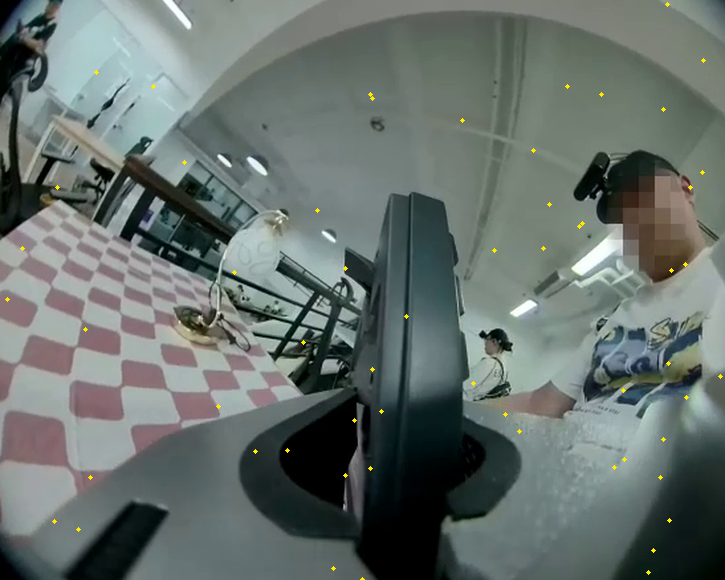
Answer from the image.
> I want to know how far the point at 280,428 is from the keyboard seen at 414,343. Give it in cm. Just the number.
6.0
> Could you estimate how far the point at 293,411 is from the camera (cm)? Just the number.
7.7
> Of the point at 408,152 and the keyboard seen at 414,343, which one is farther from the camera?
point at 408,152
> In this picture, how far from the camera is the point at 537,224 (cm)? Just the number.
225.6
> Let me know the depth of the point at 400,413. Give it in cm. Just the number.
6.3
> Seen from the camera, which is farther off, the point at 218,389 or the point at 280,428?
point at 218,389
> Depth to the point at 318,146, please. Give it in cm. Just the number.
369.4
